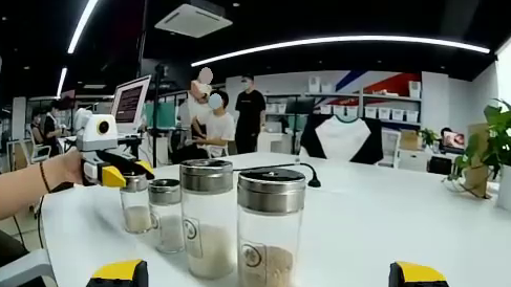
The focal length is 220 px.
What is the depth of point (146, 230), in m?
0.29
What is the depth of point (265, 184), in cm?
15.1
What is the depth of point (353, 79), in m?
4.61
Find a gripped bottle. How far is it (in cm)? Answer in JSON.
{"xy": [134, 202], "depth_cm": 27.4}
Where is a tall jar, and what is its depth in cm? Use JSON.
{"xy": [271, 236], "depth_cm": 15.8}
